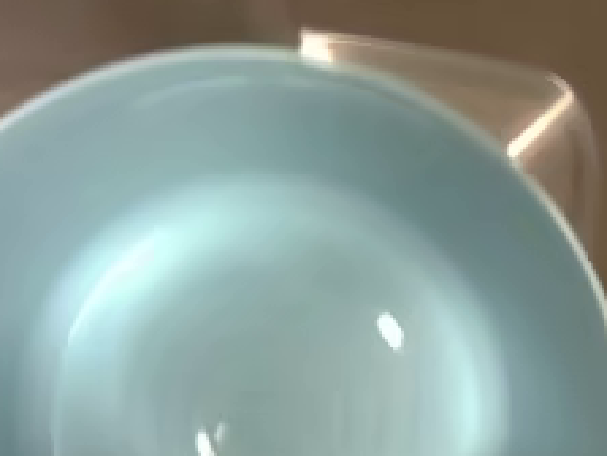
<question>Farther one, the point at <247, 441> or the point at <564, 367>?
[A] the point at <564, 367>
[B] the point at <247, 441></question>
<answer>[B] the point at <247, 441></answer>
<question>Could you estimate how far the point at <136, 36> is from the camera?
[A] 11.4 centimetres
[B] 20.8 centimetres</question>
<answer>[B] 20.8 centimetres</answer>
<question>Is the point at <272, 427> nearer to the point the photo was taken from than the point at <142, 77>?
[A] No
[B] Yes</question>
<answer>[A] No</answer>
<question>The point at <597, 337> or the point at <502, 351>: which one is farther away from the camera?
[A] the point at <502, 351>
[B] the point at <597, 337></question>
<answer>[A] the point at <502, 351></answer>
